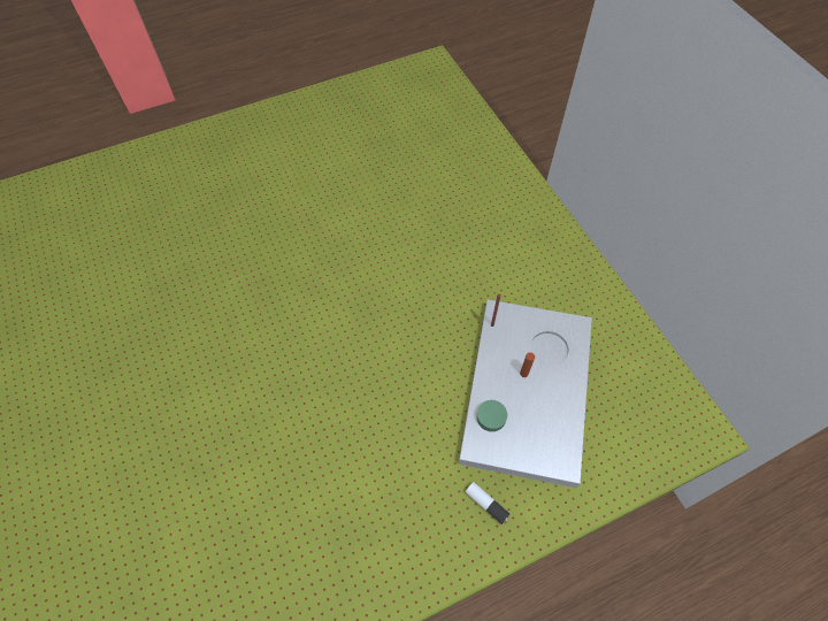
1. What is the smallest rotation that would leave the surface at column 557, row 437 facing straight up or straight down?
0°
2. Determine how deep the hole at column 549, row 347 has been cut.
0.5cm
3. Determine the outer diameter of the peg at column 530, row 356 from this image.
1.0cm
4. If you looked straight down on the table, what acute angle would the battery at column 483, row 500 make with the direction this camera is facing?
47°
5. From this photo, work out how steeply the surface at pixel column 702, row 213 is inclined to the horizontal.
90°
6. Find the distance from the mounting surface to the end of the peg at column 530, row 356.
4.5cm
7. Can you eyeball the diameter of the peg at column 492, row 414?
3.3cm
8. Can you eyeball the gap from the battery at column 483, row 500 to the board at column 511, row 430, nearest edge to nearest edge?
1.8cm
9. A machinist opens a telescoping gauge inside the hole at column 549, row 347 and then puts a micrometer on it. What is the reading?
4.5cm
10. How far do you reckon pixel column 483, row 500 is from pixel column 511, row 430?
8.3cm
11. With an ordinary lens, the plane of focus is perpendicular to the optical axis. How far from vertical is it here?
60°
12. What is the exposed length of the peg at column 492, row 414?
1.1cm
